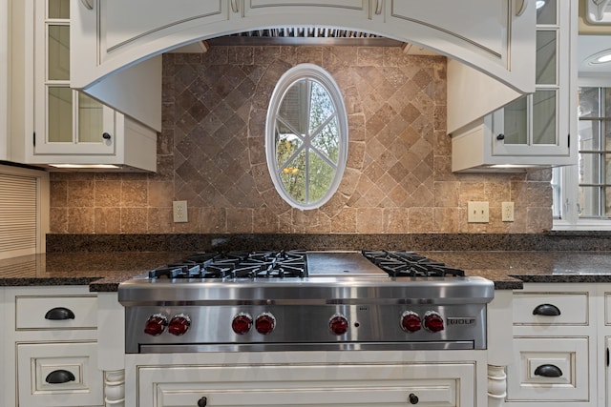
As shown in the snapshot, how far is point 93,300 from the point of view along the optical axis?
127 cm

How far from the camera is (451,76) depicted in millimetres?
1926

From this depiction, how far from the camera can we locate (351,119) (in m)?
1.98

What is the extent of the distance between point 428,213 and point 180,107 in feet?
5.03

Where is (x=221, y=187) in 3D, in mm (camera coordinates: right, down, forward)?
(-474, -92, 1954)

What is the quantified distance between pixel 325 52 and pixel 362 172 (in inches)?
28.5

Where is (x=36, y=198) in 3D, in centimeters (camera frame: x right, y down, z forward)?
(-143, -3, 183)

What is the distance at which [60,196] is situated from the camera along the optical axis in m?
1.90

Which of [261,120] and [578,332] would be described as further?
[261,120]

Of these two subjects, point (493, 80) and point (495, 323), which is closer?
point (495, 323)

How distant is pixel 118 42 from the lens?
1189mm

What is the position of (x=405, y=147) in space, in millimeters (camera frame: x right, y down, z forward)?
(572, -323, 1977)

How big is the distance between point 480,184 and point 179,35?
171 centimetres

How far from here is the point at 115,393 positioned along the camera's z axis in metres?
1.13

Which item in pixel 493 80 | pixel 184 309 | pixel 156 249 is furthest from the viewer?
pixel 156 249

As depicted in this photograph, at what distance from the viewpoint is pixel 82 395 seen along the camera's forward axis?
1.26m

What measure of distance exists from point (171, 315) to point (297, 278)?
433 mm

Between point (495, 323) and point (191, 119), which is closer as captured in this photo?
point (495, 323)

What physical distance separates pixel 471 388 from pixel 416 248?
870mm

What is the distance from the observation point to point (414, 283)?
1151 mm

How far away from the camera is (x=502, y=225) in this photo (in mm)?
1969

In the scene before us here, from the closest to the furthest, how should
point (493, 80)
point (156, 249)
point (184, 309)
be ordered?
point (184, 309), point (493, 80), point (156, 249)

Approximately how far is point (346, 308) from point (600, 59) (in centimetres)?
222
